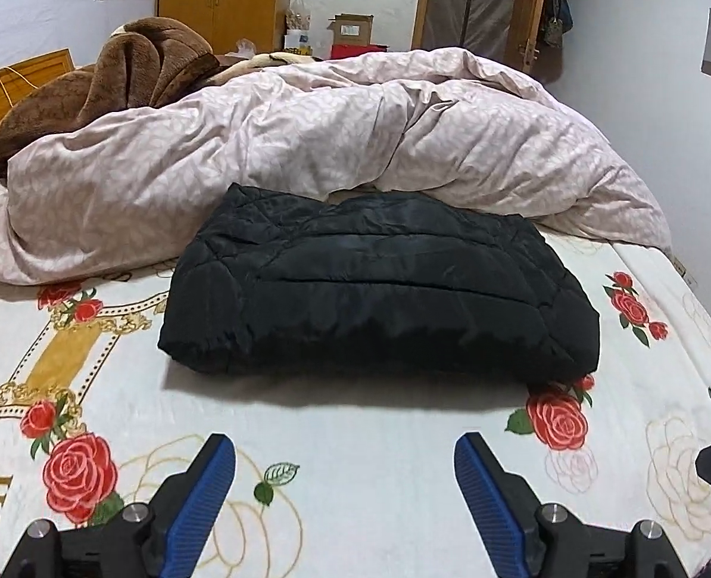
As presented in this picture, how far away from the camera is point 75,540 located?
0.174 feet

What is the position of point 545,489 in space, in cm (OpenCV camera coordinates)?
(19.7, 19.5, 29.4)

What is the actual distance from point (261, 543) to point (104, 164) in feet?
1.605

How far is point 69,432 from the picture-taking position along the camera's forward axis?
0.907ft

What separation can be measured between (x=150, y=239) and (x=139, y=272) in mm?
63

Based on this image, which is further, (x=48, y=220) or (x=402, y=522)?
(x=48, y=220)

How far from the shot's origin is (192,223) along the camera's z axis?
489 mm

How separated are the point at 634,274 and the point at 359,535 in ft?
2.415

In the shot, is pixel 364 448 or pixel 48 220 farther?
pixel 48 220

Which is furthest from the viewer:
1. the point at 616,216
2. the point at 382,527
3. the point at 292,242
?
the point at 616,216

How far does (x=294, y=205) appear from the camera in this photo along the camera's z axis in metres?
0.462

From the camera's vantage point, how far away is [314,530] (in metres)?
0.252

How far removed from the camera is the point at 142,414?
314 millimetres

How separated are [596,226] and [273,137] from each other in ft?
2.260

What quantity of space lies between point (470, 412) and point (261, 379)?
22.7cm

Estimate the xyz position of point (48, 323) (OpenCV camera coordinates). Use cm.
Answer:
(-44.3, 3.2, 39.1)

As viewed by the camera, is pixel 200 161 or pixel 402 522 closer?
pixel 402 522

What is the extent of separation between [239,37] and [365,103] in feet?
6.308

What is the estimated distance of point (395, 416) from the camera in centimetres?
35.2

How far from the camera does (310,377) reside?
37.8cm

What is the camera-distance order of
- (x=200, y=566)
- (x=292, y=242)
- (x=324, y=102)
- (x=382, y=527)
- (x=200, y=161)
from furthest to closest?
(x=324, y=102) > (x=200, y=161) > (x=292, y=242) > (x=382, y=527) > (x=200, y=566)

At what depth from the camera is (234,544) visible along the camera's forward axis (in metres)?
0.231

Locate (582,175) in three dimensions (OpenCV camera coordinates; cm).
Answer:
(48.0, -25.8, 64.8)
